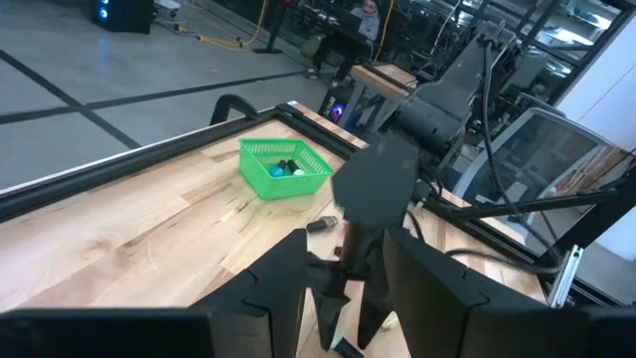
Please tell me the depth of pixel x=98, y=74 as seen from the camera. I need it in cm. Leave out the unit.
235

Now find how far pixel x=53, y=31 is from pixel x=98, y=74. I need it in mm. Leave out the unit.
724

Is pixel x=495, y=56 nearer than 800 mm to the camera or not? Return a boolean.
True

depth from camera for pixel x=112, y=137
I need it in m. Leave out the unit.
1.84

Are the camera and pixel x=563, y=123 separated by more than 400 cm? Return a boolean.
False

